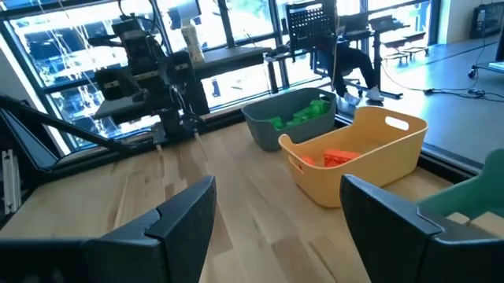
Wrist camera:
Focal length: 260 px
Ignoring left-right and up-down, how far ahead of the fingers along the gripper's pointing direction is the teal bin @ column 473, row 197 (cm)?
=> 16.0
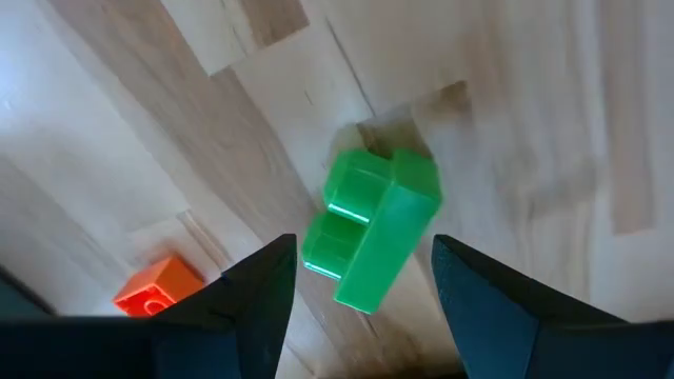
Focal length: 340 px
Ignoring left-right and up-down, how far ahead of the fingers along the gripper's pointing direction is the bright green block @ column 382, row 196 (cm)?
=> 1.3
